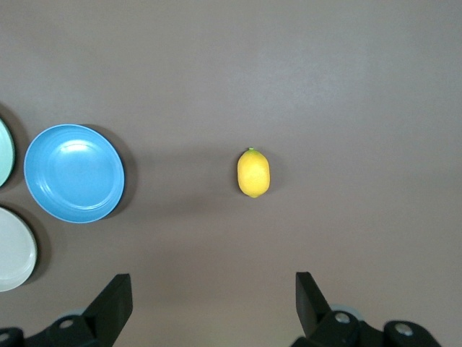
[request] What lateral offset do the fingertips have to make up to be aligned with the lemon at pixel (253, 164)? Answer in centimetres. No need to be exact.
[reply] 5 centimetres to the right, approximately.
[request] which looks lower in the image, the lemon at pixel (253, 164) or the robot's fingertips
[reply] The robot's fingertips are lower in the image.
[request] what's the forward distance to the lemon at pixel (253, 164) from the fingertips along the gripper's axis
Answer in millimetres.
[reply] Roughly 346 millimetres ahead of the tips.
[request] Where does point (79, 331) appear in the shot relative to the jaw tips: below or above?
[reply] In the shot, point (79, 331) is below the jaw tips.
